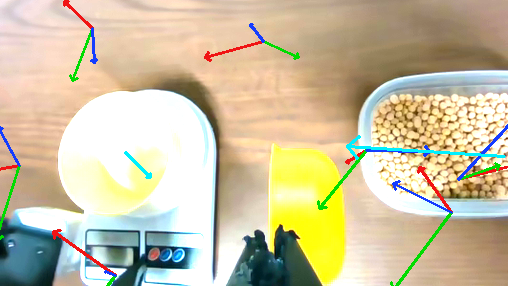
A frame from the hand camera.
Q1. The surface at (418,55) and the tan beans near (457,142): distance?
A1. 12.5 centimeters

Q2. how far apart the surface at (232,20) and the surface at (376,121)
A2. 23.0 centimeters

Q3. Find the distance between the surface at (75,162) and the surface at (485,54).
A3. 44.8 centimeters

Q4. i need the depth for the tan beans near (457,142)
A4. 26.6 centimeters

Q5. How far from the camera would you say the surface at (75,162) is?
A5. 31.8 centimeters

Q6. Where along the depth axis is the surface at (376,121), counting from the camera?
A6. 27.5 centimeters

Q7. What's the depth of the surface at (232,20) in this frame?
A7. 40.1 centimeters

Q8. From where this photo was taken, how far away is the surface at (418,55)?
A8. 34.4 centimeters

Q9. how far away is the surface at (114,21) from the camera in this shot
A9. 43.9 centimeters

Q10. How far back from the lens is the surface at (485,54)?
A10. 33.0 centimeters

